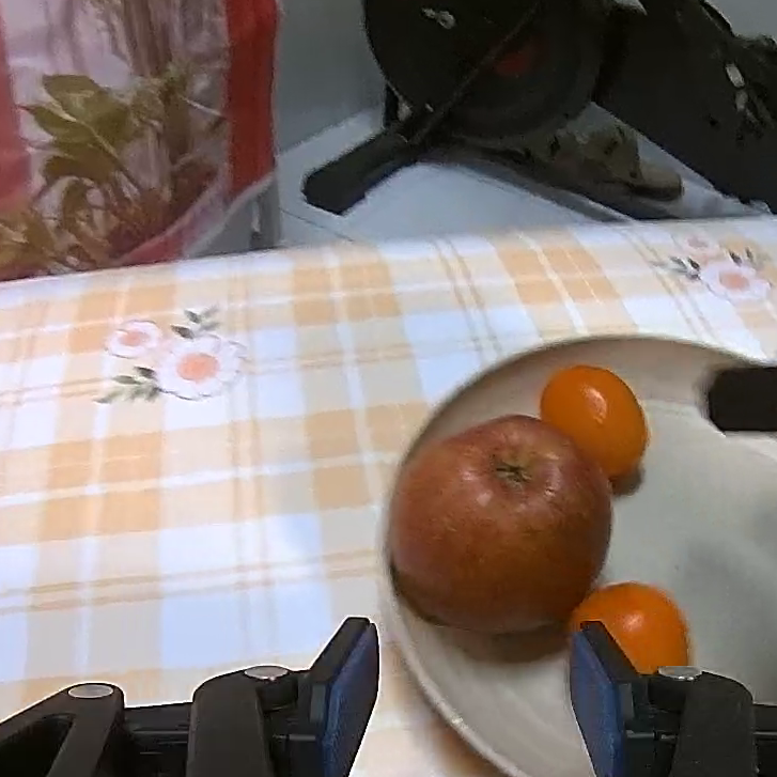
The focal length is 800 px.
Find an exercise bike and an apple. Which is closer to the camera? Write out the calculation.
Exercise bike: pixel (495, 21), depth ≈ 114.4 cm
Apple: pixel (500, 514), depth ≈ 21.3 cm
Depths: 21.3 < 114.4
Answer: apple
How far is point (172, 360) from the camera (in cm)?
32.7
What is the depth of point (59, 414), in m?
0.30
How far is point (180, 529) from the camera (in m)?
0.27
